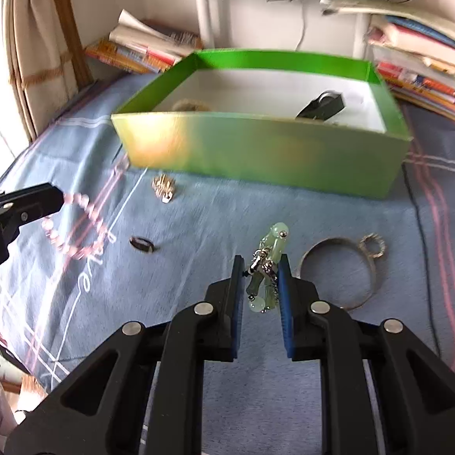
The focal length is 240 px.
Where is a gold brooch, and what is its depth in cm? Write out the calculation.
Pixel: (164, 187)
Endpoints: (159, 175), (170, 201)
Size in the image = √((170 - 159)² + (201 - 175)²) = 28 px
Real size ≈ 2.7 cm
Depth = focal length · real size / size in the image = 240 · 2.7 / 28 = 23.1 cm
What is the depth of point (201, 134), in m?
0.20
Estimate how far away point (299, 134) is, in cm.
17.5
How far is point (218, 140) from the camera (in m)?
0.20
